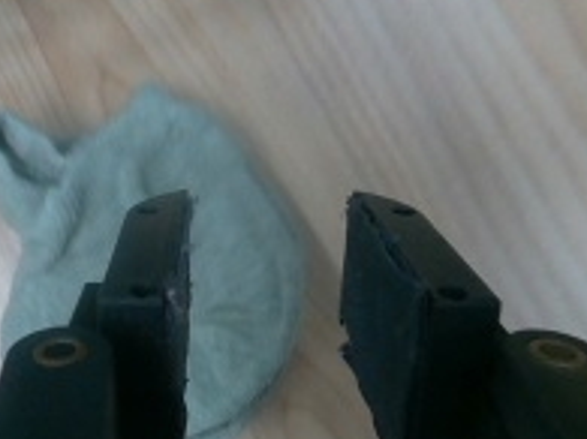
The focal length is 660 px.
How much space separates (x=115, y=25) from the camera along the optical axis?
16.9 centimetres

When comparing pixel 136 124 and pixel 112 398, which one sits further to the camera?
pixel 136 124

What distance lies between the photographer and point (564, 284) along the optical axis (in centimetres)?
17.4

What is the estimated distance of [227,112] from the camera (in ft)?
0.558

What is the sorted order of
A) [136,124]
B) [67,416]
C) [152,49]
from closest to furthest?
1. [67,416]
2. [136,124]
3. [152,49]

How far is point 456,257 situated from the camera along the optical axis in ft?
0.283

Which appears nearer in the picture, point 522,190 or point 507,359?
point 507,359

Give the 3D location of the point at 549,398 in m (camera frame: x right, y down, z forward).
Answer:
(0.025, 0.018, 0.068)

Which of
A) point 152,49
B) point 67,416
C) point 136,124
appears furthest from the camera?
point 152,49

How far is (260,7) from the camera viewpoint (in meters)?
0.174

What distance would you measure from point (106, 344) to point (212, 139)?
0.092m

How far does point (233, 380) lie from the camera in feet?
0.519

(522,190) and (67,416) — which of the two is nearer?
(67,416)

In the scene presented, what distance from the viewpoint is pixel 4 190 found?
13.9 centimetres

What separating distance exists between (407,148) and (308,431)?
0.076 m

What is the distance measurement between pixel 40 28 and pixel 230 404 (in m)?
0.110

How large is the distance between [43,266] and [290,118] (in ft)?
0.239

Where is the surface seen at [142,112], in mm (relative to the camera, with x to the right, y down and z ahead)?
(-35, -24, 146)

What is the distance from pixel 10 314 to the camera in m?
0.147

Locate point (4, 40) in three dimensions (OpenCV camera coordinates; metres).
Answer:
(-0.077, -0.048, 0.166)

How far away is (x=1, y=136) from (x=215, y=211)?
0.174 feet

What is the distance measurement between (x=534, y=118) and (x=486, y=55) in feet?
0.067

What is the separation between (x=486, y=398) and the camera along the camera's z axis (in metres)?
0.079
